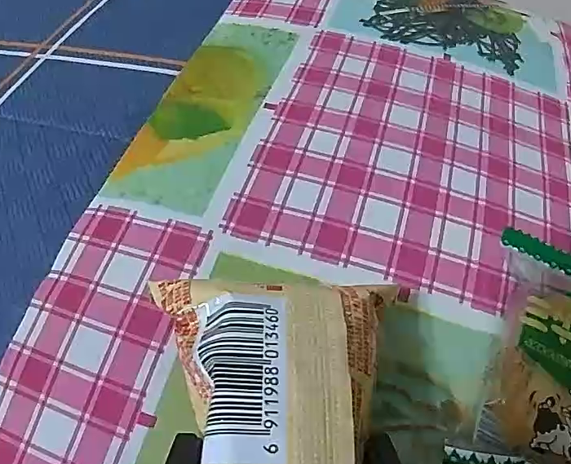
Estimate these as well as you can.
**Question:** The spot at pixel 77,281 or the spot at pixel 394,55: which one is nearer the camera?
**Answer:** spot at pixel 77,281

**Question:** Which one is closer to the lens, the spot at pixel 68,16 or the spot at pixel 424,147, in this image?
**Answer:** spot at pixel 424,147

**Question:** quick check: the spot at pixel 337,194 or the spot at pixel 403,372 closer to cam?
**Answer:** spot at pixel 403,372

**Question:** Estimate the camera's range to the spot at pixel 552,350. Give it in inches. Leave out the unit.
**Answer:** 4.6

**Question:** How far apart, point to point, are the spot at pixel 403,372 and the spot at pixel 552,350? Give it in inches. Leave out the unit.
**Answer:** 1.7

